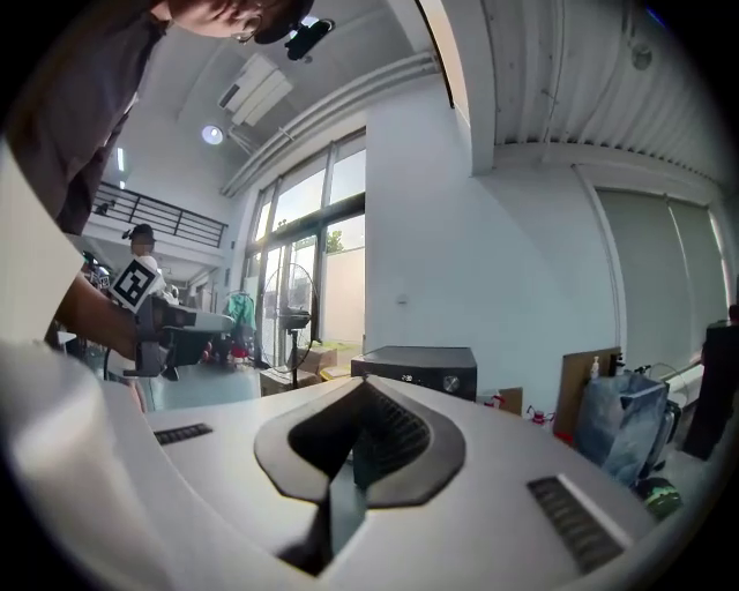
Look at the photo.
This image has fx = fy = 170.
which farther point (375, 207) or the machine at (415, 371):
Point (375, 207).
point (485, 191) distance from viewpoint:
1.34 meters.
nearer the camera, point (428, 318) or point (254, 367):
Point (428, 318).
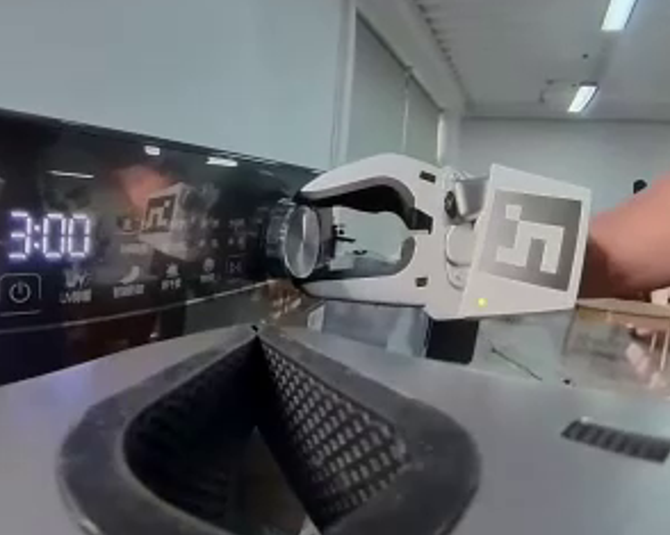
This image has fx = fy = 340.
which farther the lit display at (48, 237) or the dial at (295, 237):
The dial.
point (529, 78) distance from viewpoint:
3.97 meters.
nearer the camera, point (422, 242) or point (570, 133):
Point (422, 242).
